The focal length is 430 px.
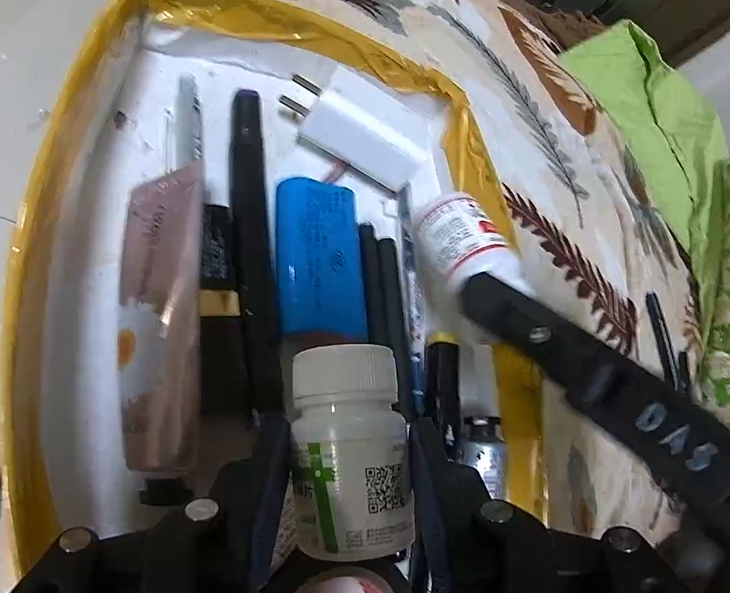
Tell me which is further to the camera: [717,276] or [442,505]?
[717,276]

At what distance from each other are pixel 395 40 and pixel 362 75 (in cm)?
10.2

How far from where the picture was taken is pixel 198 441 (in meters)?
0.12

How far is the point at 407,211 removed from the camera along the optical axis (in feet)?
0.70

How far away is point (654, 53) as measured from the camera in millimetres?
485

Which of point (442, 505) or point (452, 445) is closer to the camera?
point (442, 505)

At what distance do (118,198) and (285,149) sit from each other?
0.08m

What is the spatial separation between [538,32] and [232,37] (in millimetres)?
488

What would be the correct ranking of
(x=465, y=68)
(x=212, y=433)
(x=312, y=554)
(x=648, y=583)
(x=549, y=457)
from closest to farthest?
(x=648, y=583) < (x=312, y=554) < (x=212, y=433) < (x=549, y=457) < (x=465, y=68)

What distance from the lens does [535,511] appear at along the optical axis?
159mm

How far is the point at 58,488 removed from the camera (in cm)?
9.5

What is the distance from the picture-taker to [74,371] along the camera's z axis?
11.2 centimetres

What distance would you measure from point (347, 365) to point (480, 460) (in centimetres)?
8.8

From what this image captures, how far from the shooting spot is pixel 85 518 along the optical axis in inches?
3.89

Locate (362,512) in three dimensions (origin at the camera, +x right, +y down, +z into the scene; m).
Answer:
(0.000, 0.054, 0.099)

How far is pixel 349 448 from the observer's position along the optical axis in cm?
10.3

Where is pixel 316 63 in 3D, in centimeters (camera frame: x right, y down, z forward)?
(-2.4, -11.8, 19.6)

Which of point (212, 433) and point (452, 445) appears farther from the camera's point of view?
point (452, 445)

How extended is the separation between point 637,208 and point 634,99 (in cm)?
18.8

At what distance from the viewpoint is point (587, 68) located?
464 mm

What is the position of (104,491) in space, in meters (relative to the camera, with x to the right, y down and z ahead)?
(-0.080, 0.059, 0.106)

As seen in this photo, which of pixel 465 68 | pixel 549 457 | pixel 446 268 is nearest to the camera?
pixel 446 268
